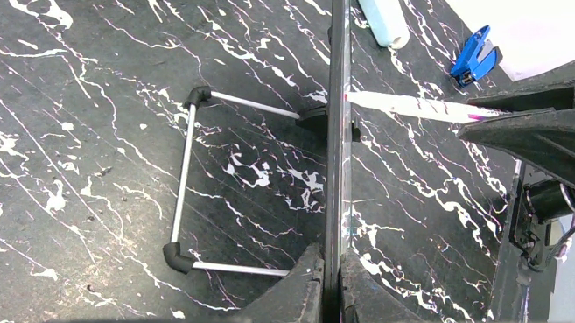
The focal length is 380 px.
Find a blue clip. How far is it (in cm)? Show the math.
Position in the image: (479, 58)
Edge pixels: (464, 46), (489, 71)
Span in the image = √((489 - 464)² + (71 - 46)²) = 35 px
Actual span ≈ 5.6 cm
Distance = focal length · actual span / span in the image = 380 · 5.6 / 35 = 60.8 cm
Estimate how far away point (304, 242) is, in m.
0.340
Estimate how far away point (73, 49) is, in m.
0.276
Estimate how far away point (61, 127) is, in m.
0.257
